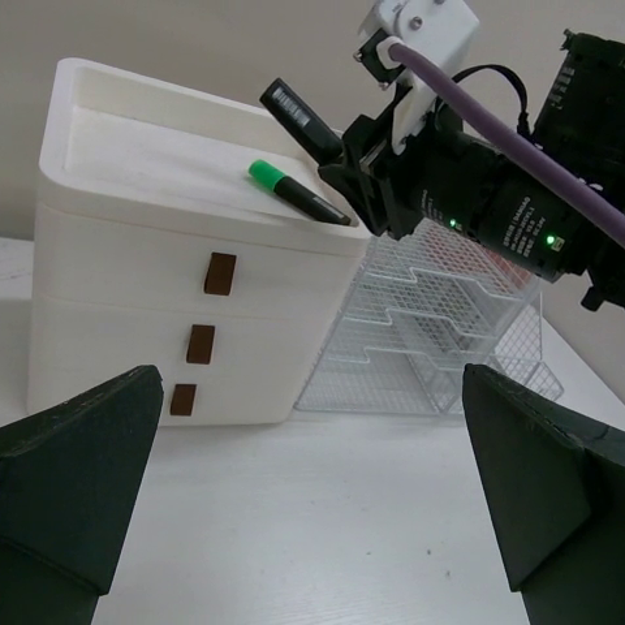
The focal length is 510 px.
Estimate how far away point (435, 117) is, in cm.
29.1
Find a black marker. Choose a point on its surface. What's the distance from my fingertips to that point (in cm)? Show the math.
Where the fingertips would meet: at (307, 375), depth ~ 14.9 cm
Black marker: at (294, 193), depth ~ 46.1 cm
Ahead = object depth - fingertip depth = 46.1 - 14.9 = 31.2 cm
Right of the fingertips ~ -2.4 cm
Down from the fingertips ~ -13.1 cm
Distance = sqrt(ahead**2 + right**2 + down**2) = sqrt(31.2**2 + (-2.4)**2 + (-13.1)**2) = 33.9 cm
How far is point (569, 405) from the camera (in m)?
0.857
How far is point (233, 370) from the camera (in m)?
0.499
